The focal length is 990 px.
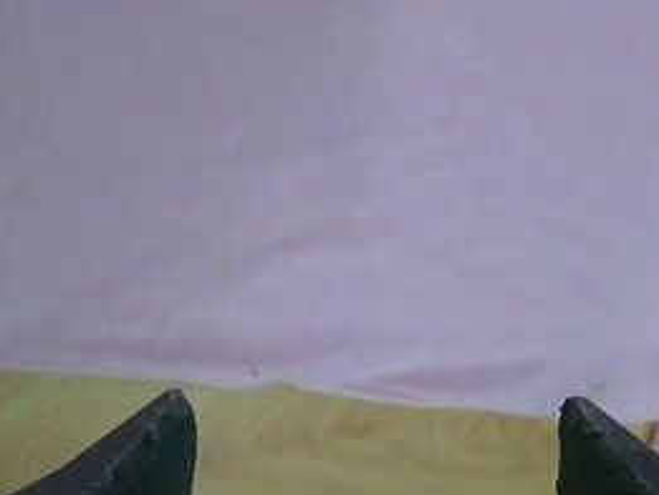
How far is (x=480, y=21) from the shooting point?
306mm

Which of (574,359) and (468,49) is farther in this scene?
(574,359)

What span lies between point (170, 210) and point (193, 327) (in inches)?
1.50

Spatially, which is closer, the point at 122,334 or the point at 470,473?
the point at 122,334

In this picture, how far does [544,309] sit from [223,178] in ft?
0.438

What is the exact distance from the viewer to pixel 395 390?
339 mm

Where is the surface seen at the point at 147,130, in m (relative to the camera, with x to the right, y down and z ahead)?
(-0.050, -0.032, 0.276)

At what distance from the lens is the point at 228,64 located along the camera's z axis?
0.914 feet

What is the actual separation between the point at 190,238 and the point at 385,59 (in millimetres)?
79

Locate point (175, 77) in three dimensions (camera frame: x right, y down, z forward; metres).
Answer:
(-0.042, -0.047, 0.275)

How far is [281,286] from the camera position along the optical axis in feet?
1.012

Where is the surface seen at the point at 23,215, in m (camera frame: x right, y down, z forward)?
(-0.082, -0.008, 0.270)

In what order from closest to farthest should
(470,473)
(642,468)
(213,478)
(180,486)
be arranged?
(642,468), (180,486), (213,478), (470,473)

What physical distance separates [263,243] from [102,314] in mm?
52

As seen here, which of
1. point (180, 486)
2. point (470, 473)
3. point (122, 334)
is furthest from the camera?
point (470, 473)

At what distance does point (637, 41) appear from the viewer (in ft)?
1.089

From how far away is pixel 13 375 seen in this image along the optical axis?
28.4cm

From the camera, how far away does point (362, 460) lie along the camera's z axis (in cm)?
34.4

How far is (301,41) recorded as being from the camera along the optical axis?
0.936ft

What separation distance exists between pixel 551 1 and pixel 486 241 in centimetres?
8.1

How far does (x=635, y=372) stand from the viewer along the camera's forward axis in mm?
384

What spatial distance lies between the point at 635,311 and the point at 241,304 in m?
0.160

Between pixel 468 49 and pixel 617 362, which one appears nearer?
pixel 468 49
